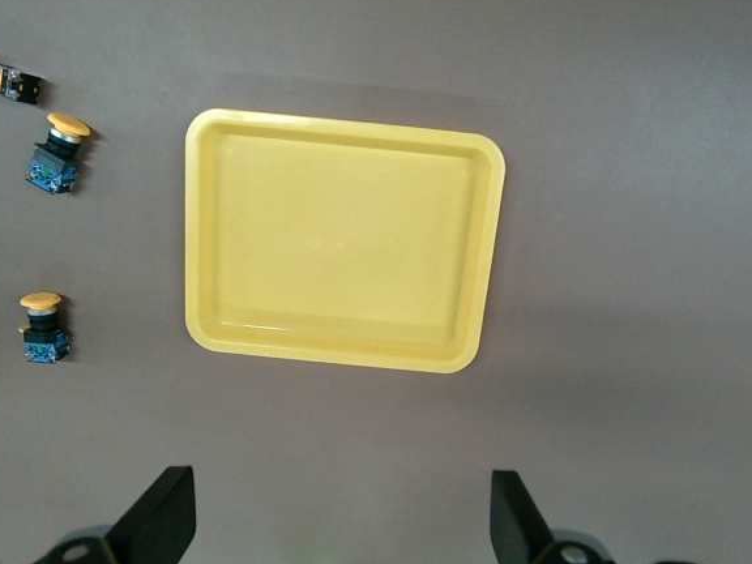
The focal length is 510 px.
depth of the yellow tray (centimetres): 57.2
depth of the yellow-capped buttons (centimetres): 57.5
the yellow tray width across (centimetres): 33.4
